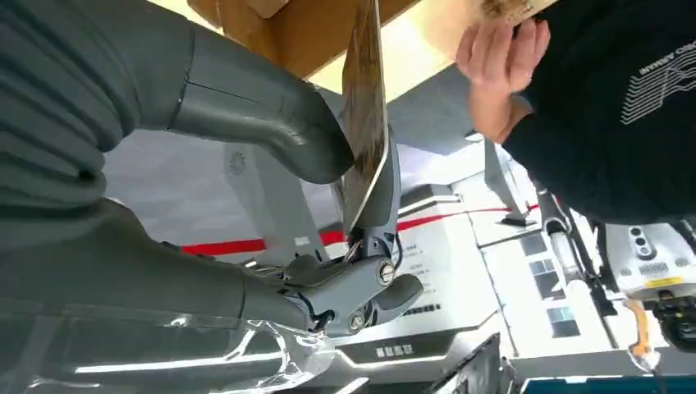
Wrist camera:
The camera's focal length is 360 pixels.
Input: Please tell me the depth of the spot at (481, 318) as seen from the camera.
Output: 192.0 in
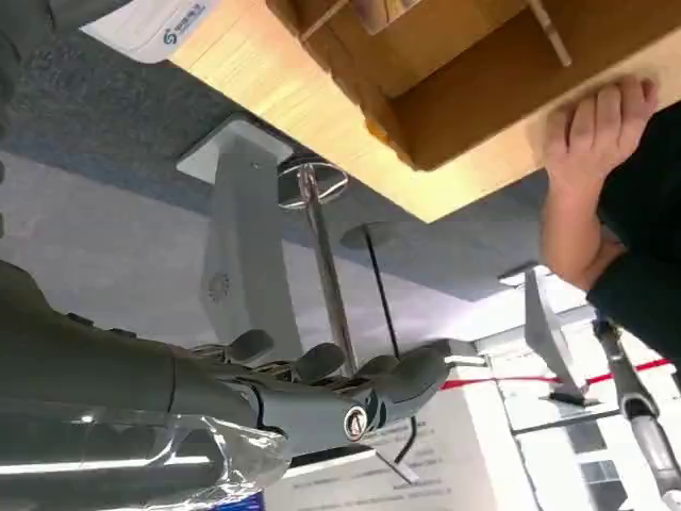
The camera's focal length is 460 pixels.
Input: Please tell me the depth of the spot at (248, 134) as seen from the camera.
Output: 58.0 in
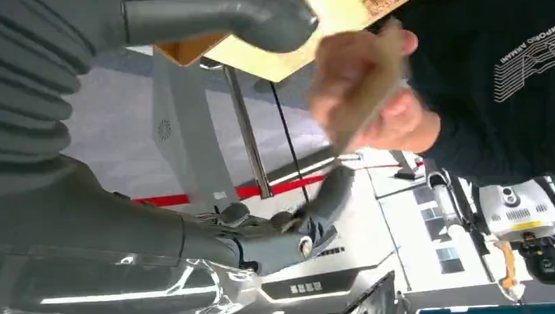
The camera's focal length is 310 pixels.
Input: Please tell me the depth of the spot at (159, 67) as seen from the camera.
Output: 52.3 in
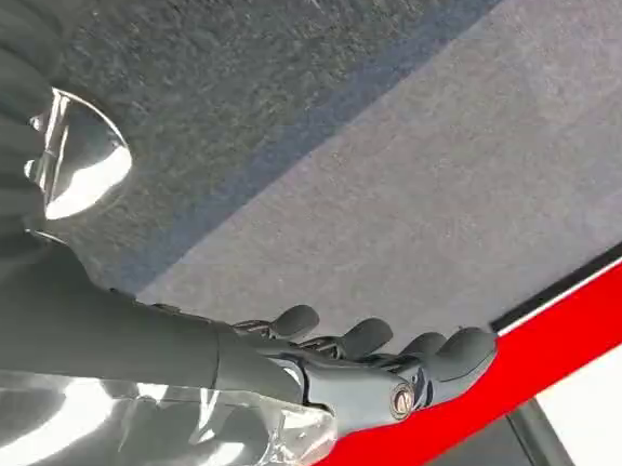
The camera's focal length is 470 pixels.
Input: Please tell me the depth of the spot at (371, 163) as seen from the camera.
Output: 47.5 in
